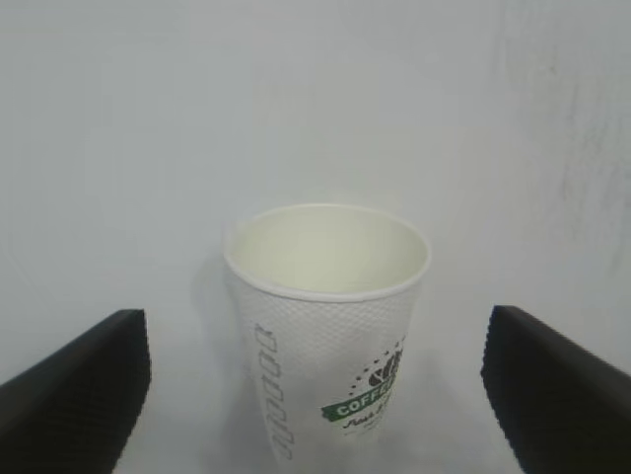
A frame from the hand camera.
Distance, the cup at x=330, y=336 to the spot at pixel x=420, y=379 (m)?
0.124

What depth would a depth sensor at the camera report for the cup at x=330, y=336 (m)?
0.193

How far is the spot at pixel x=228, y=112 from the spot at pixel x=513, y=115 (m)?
0.141

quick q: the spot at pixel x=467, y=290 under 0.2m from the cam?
No

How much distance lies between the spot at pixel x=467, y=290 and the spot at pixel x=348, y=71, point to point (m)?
0.130

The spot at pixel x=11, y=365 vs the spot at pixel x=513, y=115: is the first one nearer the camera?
No

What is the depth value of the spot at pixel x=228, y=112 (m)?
0.264

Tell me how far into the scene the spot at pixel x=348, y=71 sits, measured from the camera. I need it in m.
0.248

